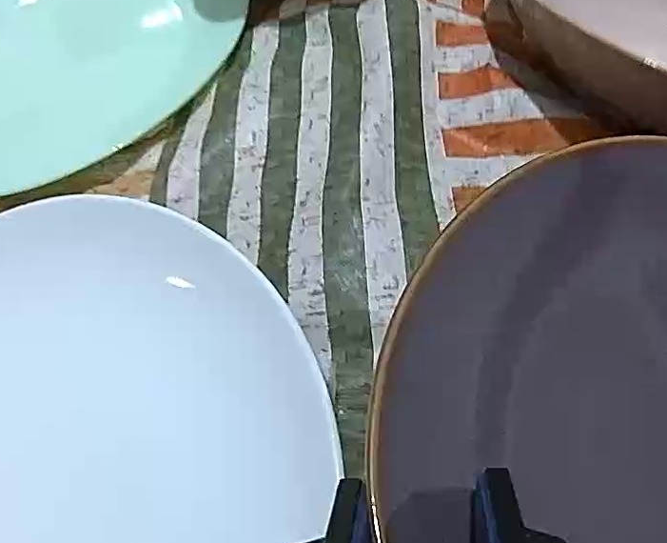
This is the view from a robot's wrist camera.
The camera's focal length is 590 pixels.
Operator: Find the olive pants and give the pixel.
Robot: Not in view.
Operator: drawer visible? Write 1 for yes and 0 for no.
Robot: 0
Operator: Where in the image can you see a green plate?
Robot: (67, 59)
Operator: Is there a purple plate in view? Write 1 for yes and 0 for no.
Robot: 1
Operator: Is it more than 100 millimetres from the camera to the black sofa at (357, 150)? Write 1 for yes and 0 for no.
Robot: No black sofa in view.
